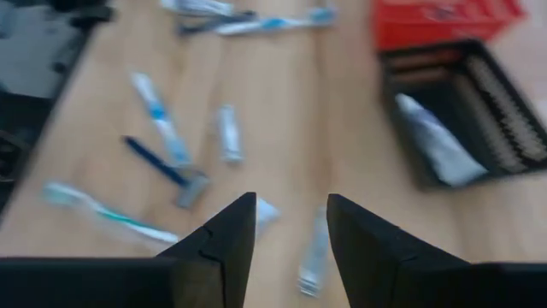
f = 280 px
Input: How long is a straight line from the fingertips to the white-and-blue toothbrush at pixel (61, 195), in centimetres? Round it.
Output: It's 29 centimetres.
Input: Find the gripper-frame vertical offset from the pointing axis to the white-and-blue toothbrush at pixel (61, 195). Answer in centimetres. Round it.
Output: Shift 8 centimetres down.
